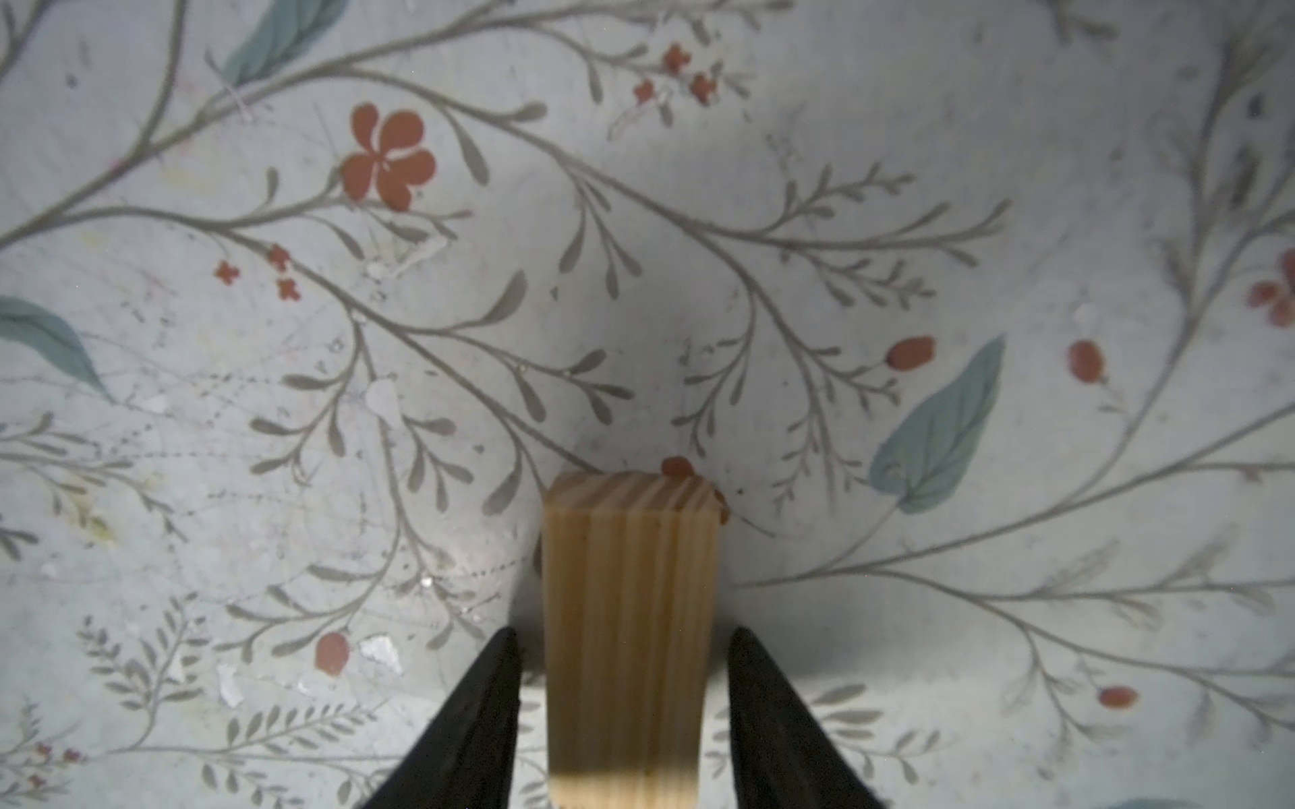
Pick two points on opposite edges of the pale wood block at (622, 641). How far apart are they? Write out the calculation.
Physical size: about 2.9 cm
Opposite edges: (544, 637), (710, 646)
Size in pixels = sqrt((710 - 544)^2 + (646 - 637)^2) = 166 px
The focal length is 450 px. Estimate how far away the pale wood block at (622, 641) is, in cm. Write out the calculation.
Depth = focal length * physical size / size in pixels = 450 * 2.9 / 166 = 7.9 cm
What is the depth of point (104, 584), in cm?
9.5
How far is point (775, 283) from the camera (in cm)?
7.8
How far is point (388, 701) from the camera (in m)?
0.100
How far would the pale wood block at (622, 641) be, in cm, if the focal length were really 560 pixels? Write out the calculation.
Depth = focal length * physical size / size in pixels = 560 * 2.9 / 166 = 9.8 cm
